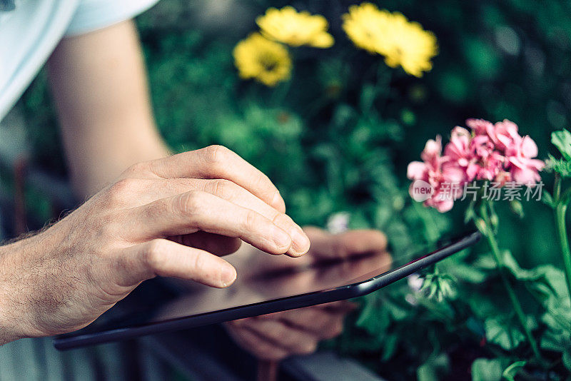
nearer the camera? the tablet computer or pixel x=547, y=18 The tablet computer
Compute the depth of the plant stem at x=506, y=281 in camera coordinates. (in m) 0.380m
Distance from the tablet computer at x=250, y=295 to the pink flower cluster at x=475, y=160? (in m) 0.182m
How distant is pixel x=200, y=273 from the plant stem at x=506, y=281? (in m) 0.192m
